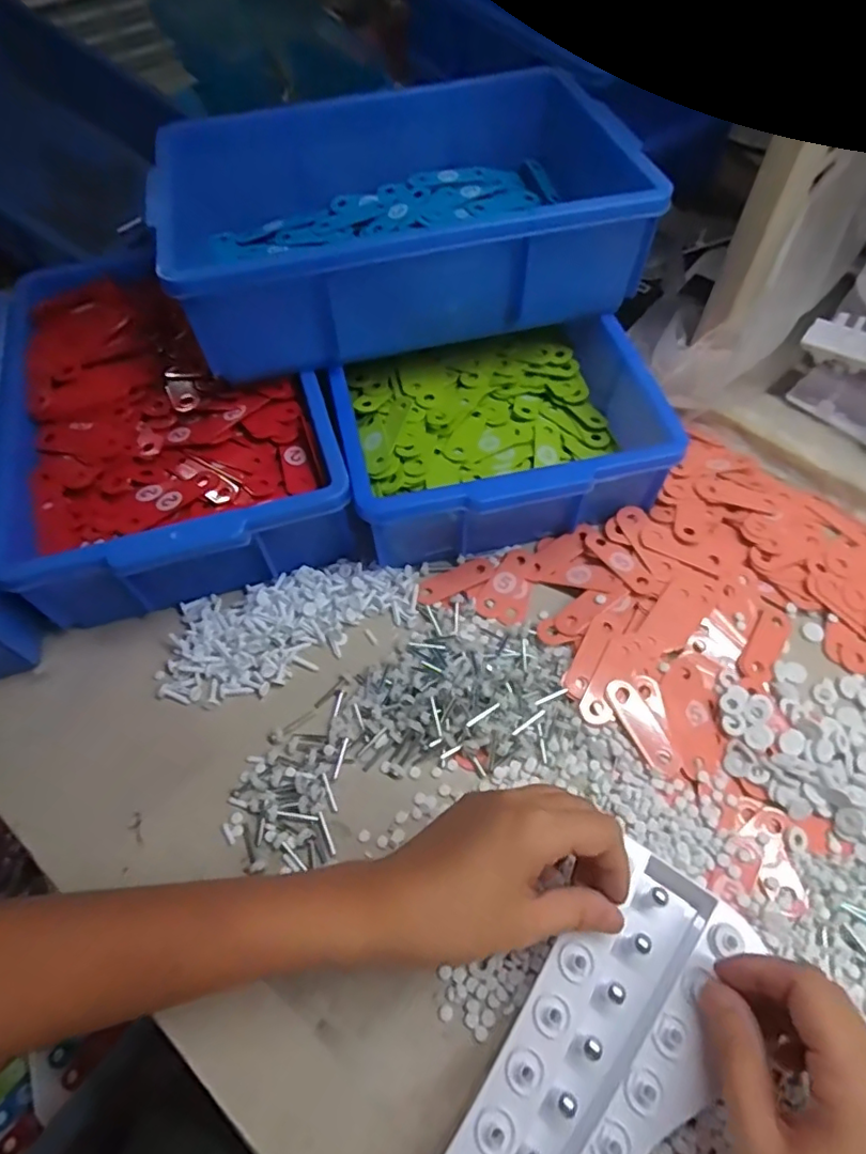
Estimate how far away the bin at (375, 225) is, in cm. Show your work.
Edge pixels: (156, 268), (669, 182)
Physical size ≈ 43.1 cm
Apparent size = √((669 - 156)² + (268 - 182)²) = 520 px
Focal length ≈ 600 px
Distance from the camera = focal length × physical size / apparent size = 600 × 43.1 / 520 = 49.7 cm
